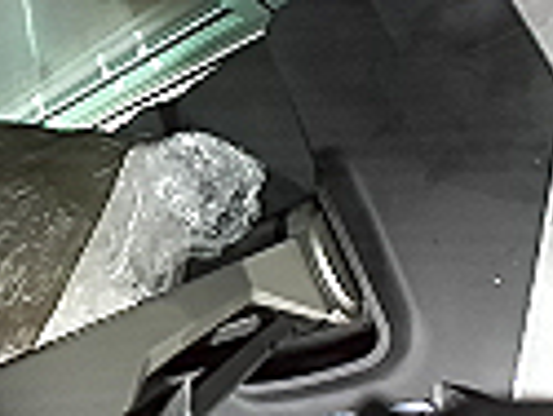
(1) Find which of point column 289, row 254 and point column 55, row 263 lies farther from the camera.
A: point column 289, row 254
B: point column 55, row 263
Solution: A
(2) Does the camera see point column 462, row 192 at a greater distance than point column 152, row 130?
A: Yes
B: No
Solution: B
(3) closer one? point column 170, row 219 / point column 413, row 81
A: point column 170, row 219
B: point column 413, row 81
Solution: A
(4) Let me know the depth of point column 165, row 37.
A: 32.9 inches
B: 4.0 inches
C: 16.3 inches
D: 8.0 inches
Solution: A
